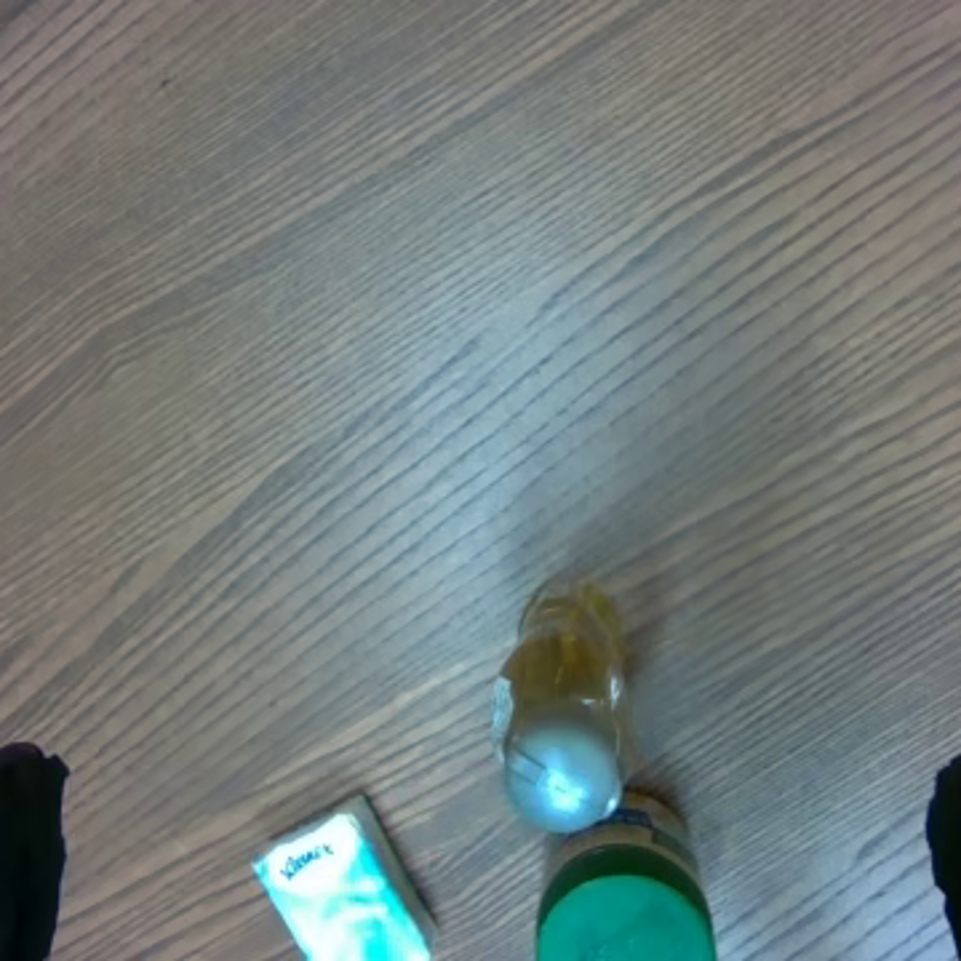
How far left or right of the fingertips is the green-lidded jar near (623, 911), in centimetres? 3.7 cm to the right or so.
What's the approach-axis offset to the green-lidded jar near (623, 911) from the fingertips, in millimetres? Around 144 mm forward.
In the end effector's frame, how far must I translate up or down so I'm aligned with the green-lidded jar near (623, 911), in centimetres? It's 19.8 cm down.
